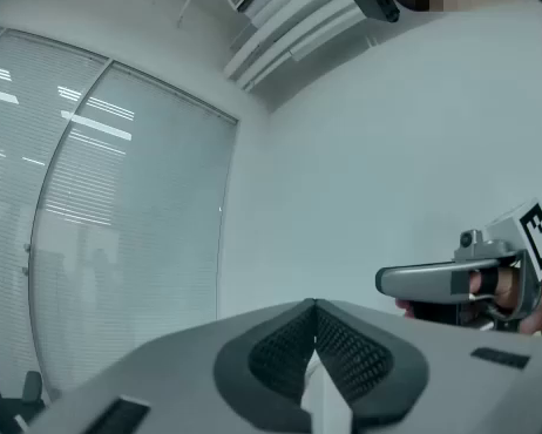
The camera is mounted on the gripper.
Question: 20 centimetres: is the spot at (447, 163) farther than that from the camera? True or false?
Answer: True.

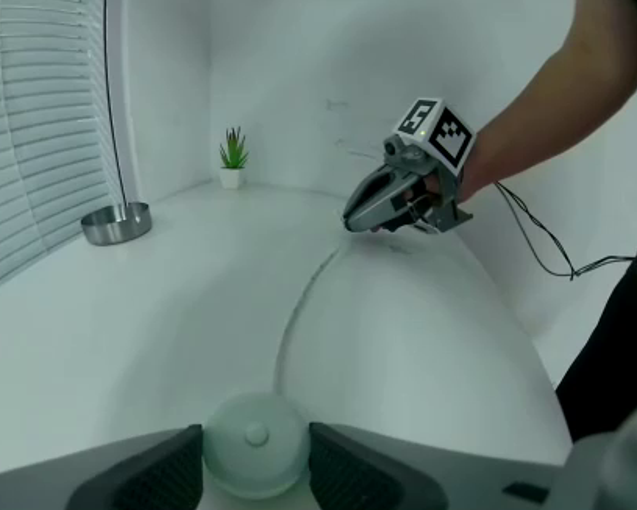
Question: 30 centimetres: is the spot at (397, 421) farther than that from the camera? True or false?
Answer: False.

